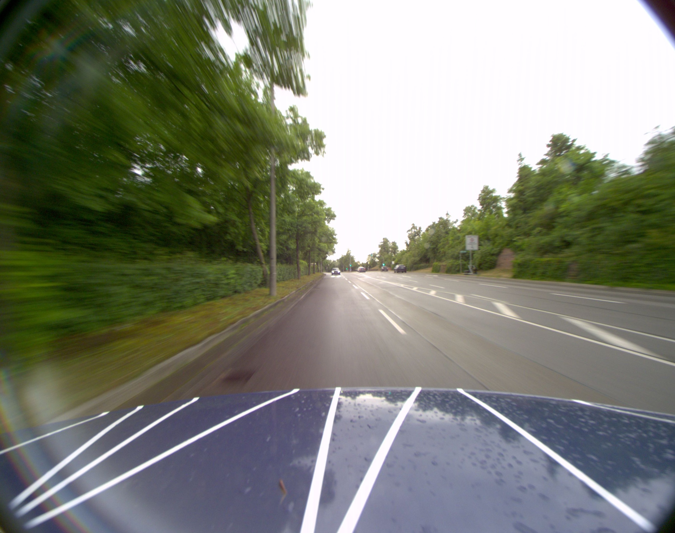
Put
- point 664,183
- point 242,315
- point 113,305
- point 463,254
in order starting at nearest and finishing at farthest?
point 113,305, point 242,315, point 664,183, point 463,254

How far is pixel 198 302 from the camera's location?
265 inches

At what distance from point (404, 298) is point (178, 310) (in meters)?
9.44

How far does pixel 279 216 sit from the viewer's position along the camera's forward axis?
12224 millimetres

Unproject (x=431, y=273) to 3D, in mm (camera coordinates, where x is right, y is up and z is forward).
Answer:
(14316, -596, 36493)

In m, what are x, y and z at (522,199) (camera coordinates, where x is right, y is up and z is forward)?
(18.49, 6.98, 23.84)

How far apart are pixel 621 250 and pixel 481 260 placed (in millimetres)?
13274

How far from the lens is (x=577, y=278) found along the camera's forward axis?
13765mm

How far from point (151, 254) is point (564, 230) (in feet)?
79.3

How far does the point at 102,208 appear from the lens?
7545mm

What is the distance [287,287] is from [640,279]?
675 inches

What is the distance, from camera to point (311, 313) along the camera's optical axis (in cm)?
882

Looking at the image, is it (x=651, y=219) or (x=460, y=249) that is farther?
(x=460, y=249)

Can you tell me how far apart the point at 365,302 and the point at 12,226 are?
1125cm

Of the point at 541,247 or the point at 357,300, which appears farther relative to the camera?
the point at 541,247

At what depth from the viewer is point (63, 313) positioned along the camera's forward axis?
349 cm

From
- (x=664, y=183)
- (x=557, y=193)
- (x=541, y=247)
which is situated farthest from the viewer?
(x=557, y=193)

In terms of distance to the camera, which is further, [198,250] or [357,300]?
[198,250]

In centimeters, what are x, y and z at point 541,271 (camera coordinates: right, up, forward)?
(1390, -16, 1626)

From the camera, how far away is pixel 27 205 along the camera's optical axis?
20.8 ft

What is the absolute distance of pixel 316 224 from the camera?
2077 cm

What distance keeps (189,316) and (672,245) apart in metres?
18.1

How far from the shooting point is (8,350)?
2.35 m
